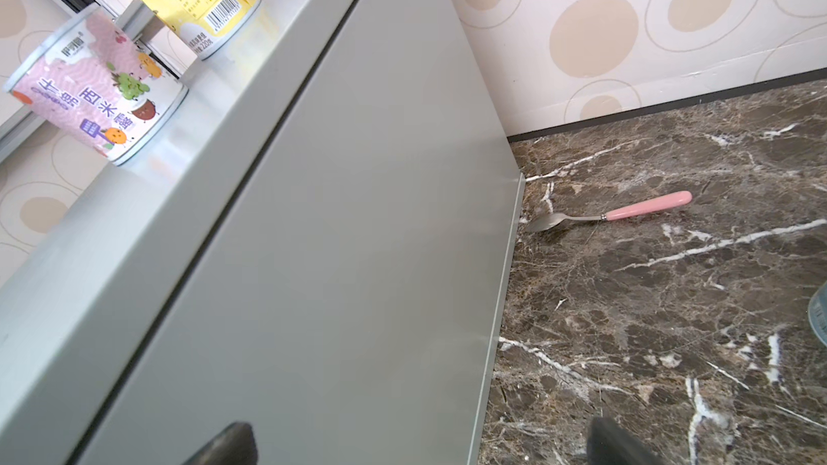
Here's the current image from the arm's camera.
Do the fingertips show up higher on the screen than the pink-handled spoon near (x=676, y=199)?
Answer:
no
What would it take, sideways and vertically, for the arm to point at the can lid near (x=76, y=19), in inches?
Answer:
7.9 in left; 4.2 in up
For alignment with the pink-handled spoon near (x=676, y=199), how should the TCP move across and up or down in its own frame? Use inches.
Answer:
11.1 in right; 1.5 in down
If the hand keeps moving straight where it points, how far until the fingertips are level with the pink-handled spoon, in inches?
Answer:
11.3 in
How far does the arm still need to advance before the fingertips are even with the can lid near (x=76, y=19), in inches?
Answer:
7.0 in
